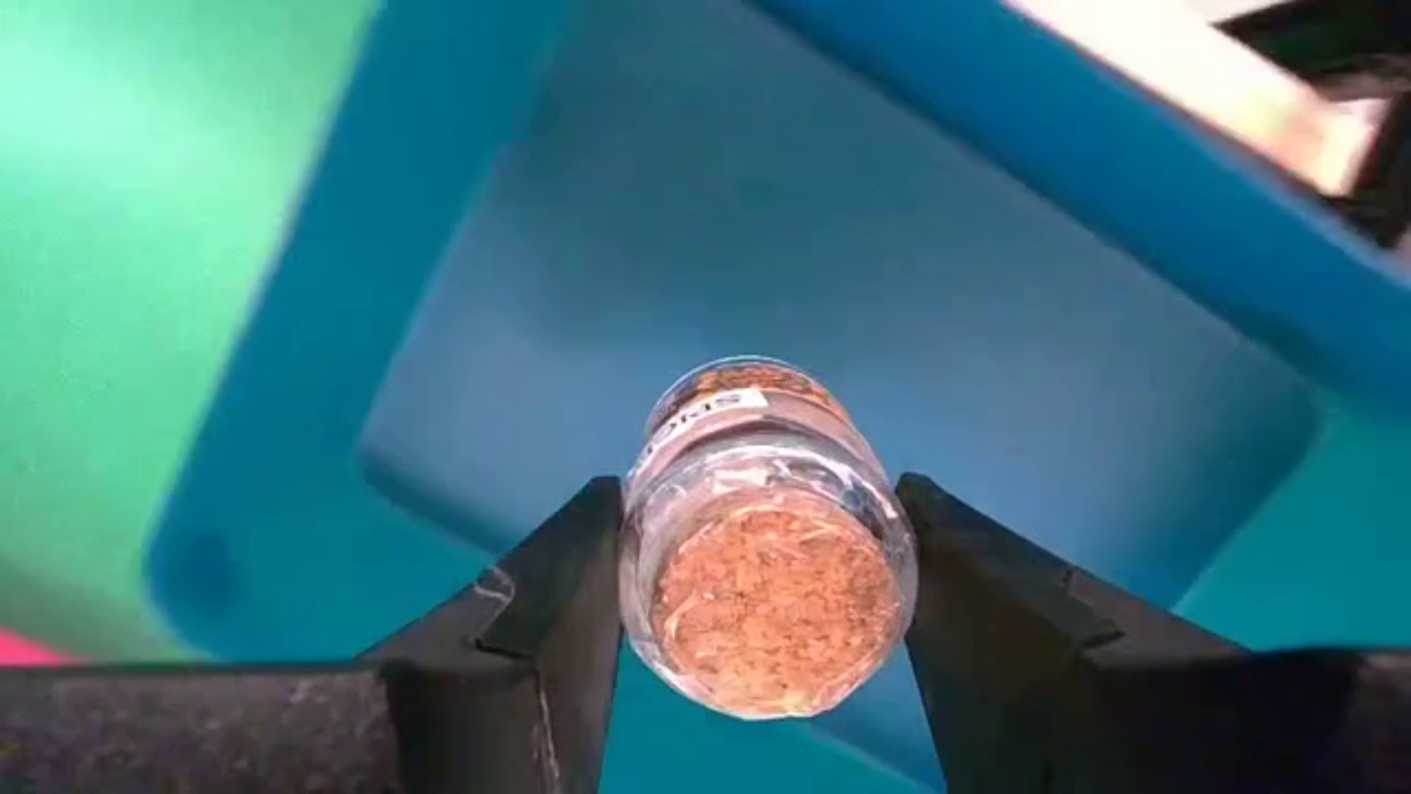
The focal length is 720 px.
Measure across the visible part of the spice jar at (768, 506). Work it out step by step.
Real span ~ 5.6 cm
Opposite edges: (768, 360), (768, 717)
Apparent span = 717 - 360 = 357 px
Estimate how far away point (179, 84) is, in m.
0.187
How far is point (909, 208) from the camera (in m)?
0.190
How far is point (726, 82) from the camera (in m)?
0.182
